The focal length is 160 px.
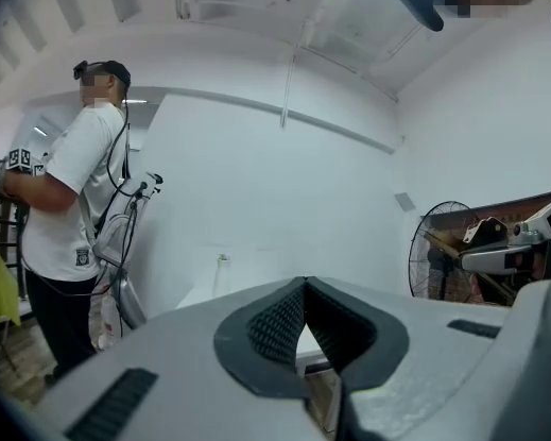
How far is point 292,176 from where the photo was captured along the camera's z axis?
1158 mm

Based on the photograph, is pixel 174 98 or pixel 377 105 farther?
pixel 377 105

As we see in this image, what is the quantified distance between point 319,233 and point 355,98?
58.41 inches

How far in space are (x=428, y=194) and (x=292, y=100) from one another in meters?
1.53

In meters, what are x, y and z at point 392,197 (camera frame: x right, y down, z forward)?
(1.151, -0.210, 1.321)

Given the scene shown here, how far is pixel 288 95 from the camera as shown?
3.731 ft

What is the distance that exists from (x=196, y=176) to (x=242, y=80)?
0.93 m

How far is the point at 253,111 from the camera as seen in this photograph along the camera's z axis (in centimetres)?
113.8

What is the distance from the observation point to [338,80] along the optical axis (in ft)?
4.09

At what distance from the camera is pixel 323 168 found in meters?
1.21

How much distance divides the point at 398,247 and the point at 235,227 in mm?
1486

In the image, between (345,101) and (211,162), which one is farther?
(345,101)

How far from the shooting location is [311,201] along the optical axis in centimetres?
117.0

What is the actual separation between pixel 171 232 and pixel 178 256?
0.16 metres

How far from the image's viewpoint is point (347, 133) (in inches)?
49.43

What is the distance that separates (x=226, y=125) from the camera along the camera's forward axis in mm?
1097

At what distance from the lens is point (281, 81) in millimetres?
1151

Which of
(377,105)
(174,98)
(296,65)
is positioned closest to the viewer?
(174,98)

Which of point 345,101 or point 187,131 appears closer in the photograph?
point 187,131

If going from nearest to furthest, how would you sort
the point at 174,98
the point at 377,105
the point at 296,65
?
the point at 174,98 < the point at 296,65 < the point at 377,105

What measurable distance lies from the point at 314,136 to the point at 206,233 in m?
1.13

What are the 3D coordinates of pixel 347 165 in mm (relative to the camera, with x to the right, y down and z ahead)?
(626, -479, 1250)

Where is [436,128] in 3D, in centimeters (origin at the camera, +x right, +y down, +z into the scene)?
(155.9, -87.4, 92.8)
